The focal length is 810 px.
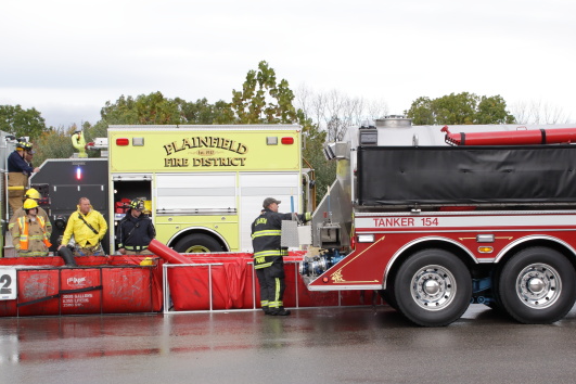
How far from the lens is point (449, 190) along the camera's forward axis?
10.4m

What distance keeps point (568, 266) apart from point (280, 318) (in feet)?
13.0

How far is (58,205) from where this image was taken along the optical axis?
1556 centimetres

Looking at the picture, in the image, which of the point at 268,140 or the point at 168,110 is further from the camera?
the point at 168,110

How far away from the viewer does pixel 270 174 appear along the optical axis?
1550 cm

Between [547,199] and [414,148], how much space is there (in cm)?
184

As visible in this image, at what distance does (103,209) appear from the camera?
15490mm

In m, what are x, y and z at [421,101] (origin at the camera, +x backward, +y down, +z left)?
(-58.26, -6.48, -9.56)

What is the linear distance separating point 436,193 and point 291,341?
275 centimetres

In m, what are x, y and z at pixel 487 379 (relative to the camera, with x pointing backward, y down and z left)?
(-7.09, 1.65, -1.77)

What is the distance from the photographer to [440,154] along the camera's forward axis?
10415 millimetres

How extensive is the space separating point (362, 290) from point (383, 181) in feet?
5.61

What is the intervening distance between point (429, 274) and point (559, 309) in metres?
1.72

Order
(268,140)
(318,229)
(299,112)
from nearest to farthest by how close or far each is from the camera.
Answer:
(318,229) < (268,140) < (299,112)

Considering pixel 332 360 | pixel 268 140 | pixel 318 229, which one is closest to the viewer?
pixel 332 360

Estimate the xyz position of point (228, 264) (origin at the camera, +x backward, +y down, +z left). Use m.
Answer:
(-12.25, 1.09, 0.90)

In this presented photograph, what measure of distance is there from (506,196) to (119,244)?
7156mm

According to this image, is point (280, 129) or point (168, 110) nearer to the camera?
point (280, 129)

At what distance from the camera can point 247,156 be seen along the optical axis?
15.5m

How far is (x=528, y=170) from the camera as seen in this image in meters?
10.4

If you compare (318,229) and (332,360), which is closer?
(332,360)

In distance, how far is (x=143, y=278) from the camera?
12.1 metres

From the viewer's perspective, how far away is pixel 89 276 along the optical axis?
12058mm
